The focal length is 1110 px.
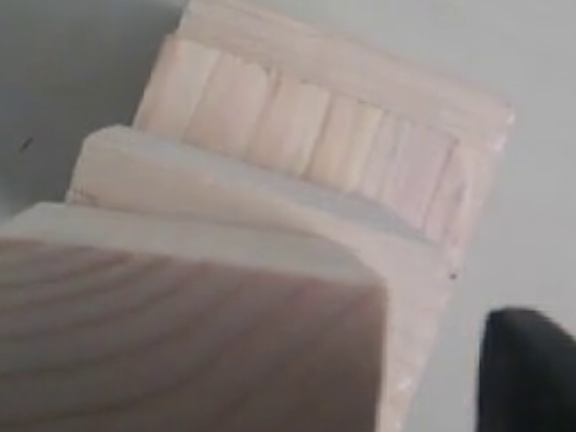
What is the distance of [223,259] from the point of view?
0.105 meters

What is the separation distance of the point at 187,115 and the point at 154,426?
95 millimetres

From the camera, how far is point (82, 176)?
0.145 meters

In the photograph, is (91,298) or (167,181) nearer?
(91,298)

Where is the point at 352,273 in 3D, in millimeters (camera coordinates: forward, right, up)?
(107, 6, -5)

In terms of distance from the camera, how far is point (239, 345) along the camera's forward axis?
0.103 m

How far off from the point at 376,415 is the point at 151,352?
2.1 centimetres

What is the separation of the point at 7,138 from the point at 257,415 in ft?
0.781

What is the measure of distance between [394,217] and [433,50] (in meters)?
0.154

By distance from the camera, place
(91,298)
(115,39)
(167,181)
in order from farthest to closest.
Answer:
(115,39) → (167,181) → (91,298)

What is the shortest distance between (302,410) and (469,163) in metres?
0.100

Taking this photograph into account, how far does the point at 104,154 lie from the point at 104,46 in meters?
0.184

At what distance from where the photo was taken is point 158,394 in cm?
10.2

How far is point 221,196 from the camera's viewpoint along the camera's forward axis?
0.154 m

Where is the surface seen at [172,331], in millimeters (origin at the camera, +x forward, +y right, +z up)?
(102, -11, -11)

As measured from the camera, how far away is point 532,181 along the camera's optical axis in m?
0.337

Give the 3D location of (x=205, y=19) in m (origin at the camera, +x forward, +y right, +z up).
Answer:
(0.247, -0.018, 0.044)

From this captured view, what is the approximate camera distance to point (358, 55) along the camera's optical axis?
253 mm

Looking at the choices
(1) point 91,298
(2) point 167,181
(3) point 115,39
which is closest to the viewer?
(1) point 91,298

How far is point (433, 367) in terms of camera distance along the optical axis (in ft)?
1.119

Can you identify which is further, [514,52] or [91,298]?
[514,52]

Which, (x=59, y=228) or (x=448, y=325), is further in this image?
(x=448, y=325)

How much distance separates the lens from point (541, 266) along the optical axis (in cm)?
34.0
